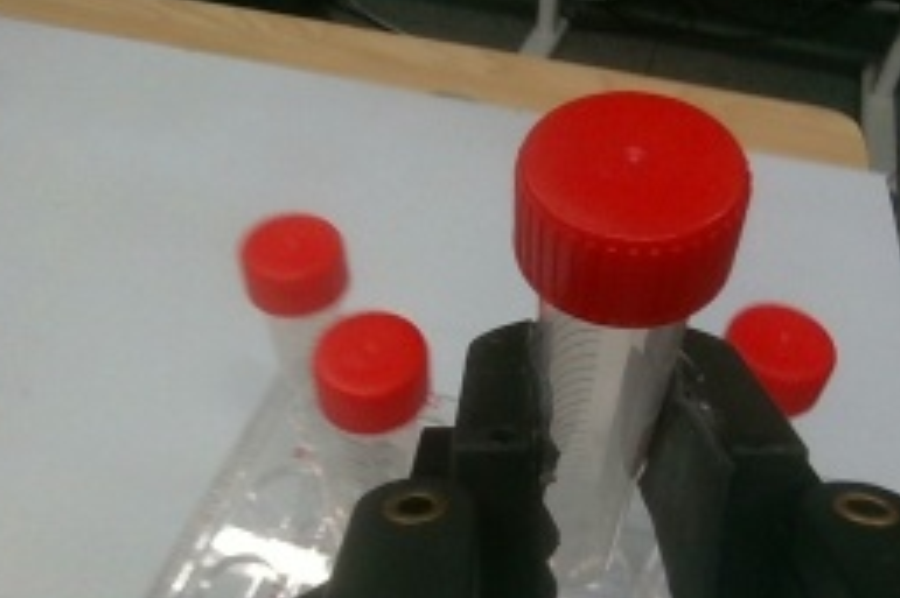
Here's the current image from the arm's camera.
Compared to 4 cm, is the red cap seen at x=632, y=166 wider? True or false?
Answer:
False.
